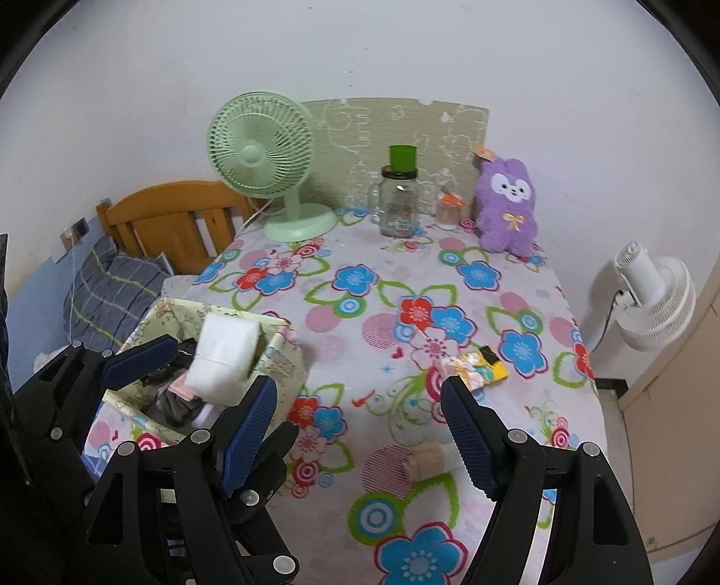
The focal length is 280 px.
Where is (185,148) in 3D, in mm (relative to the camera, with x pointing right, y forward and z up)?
(-521, 616, 485)

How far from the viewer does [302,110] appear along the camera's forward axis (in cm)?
36.1

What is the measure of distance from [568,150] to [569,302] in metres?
0.478

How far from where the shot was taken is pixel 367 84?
45.7cm

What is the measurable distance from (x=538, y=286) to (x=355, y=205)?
0.475 m

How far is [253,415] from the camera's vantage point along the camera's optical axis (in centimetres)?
8.6

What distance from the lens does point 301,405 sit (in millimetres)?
300

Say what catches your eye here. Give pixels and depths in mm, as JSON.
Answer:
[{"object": "beige block", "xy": [425, 461], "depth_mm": 230}, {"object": "purple plush rabbit", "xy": [508, 202], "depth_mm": 464}, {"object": "pale patterned fabric basket", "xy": [283, 355], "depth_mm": 255}, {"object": "white soft pack", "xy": [224, 355], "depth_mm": 242}, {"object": "colourful tissue packet", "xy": [476, 367], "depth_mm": 295}, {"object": "small orange-lidded jar", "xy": [450, 209], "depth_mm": 540}]

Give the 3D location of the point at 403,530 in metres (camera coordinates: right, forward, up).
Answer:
(0.043, 0.194, -0.206)

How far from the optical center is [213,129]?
1.231 feet

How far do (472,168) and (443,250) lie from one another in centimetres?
22.9

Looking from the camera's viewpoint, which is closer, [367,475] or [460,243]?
[367,475]

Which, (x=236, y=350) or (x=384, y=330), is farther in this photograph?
(x=384, y=330)

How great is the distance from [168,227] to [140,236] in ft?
0.807

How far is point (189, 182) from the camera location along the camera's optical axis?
2.207 feet

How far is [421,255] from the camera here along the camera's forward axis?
50.8cm

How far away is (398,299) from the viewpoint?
420mm

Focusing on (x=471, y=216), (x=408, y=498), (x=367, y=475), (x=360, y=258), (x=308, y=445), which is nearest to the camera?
(x=408, y=498)
